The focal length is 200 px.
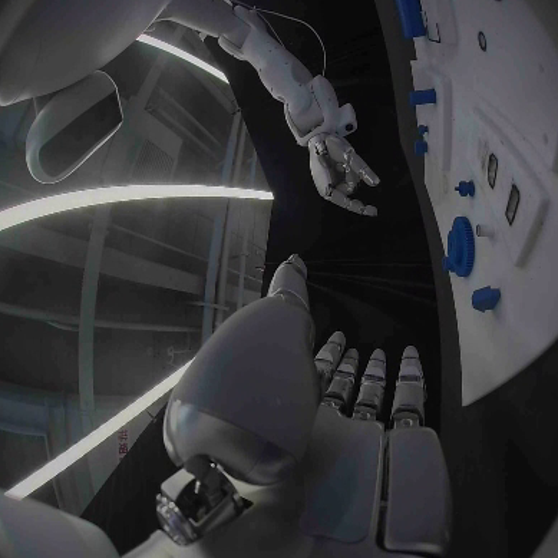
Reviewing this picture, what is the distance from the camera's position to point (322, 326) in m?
0.967

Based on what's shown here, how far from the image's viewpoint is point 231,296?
8.035 feet

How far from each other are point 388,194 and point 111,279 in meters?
2.405

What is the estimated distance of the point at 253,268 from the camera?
2685 millimetres

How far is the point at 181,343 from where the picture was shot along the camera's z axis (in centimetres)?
218.0

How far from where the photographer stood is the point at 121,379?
164.2 centimetres

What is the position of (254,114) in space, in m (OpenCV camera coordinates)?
(-0.180, -0.968, 1.244)

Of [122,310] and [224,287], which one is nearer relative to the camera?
[122,310]

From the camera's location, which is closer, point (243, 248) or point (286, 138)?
point (286, 138)

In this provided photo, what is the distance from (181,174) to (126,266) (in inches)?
42.80

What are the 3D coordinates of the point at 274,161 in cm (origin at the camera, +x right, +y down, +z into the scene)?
(-3.5, -75.2, 146.2)

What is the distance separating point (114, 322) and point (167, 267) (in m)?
0.726

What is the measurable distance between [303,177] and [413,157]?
1127mm

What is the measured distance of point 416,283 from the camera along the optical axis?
816mm

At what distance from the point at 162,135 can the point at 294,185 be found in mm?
1687

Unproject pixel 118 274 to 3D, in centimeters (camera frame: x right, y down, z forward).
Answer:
(-152.8, -4.4, 149.9)

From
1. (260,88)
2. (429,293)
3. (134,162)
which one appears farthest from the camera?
(134,162)

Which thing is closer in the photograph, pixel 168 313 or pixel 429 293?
pixel 429 293

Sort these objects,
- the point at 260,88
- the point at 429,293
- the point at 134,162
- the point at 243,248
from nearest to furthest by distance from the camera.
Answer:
the point at 429,293 < the point at 260,88 < the point at 134,162 < the point at 243,248

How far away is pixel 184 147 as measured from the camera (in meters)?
2.070

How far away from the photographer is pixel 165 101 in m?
1.795

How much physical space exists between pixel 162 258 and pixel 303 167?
1.666m

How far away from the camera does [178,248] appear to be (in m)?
2.110
